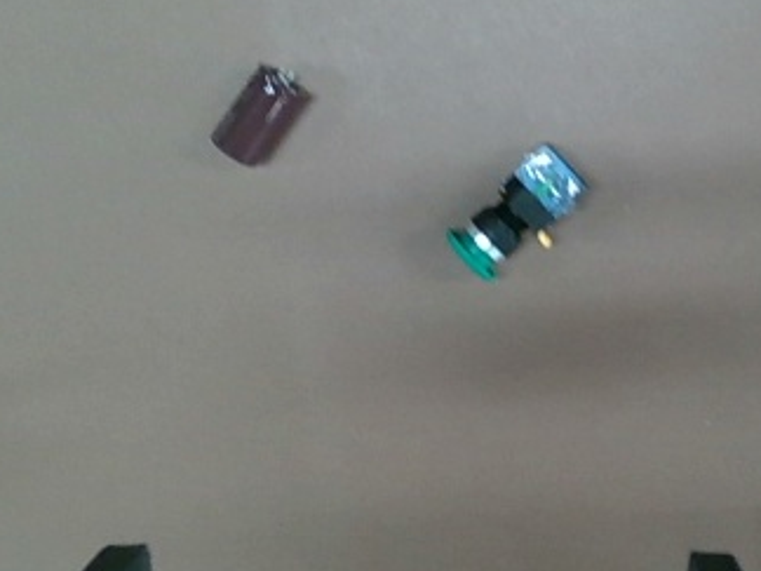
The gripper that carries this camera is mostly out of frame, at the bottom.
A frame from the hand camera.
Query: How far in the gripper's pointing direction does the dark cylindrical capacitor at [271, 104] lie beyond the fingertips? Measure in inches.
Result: Looks like 13.6 in.
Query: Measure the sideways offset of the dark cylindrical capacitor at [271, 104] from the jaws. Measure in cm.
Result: My estimate is 10.3 cm to the left.
